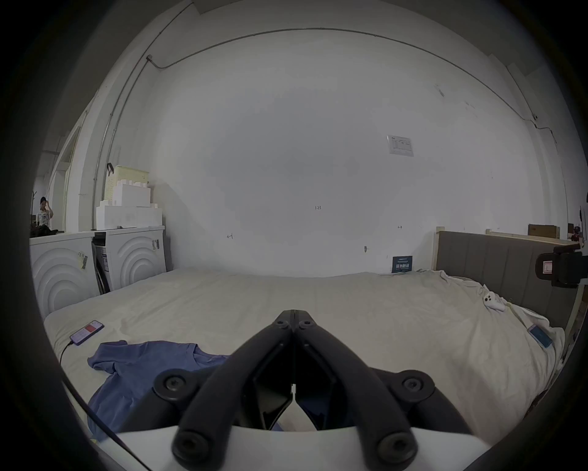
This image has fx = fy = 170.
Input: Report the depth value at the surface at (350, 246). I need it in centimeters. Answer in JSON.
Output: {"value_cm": 117.1}
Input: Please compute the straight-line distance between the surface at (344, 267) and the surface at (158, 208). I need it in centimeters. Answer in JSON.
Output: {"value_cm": 157.6}
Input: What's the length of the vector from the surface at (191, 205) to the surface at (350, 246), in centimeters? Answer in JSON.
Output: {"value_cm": 128.2}
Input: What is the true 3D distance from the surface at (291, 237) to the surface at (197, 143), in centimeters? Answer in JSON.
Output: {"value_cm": 114.3}
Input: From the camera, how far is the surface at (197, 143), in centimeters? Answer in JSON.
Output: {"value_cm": 120.6}
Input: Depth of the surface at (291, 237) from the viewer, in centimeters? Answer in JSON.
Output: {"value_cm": 120.0}
